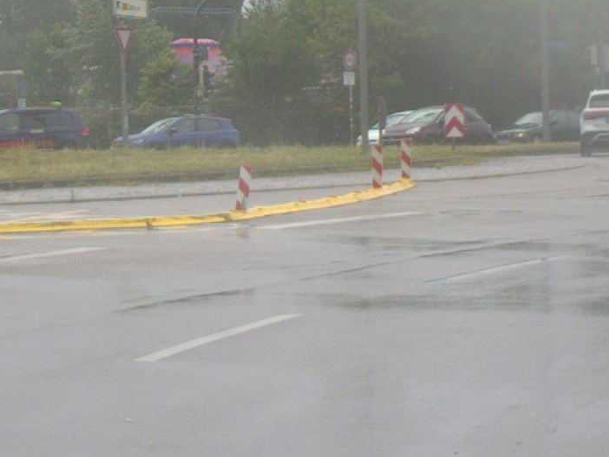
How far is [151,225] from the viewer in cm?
2875

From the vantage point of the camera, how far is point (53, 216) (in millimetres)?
30544

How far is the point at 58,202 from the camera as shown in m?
33.3

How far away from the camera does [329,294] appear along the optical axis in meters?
45.7
